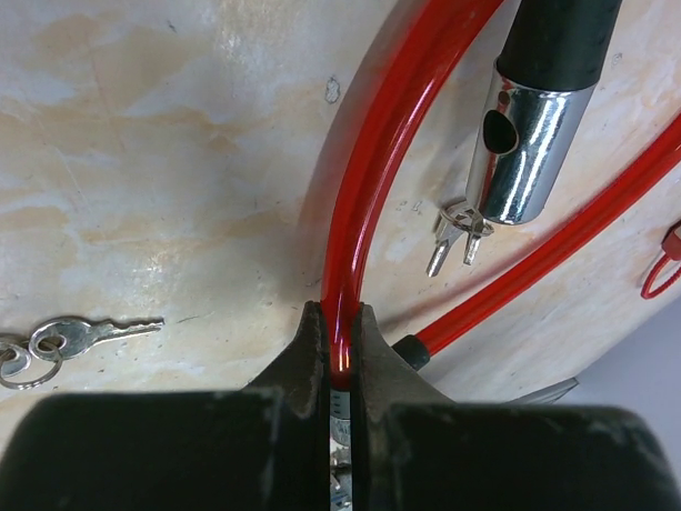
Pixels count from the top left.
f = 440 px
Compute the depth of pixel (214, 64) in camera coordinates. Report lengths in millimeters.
82 millimeters

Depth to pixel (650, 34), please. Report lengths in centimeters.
13.6 centimeters

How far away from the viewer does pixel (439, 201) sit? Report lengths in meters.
0.150 meters

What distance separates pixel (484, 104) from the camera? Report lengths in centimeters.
12.5 centimeters

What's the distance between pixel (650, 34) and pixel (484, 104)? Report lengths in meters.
0.063 meters

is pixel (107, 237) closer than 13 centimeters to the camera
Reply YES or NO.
YES

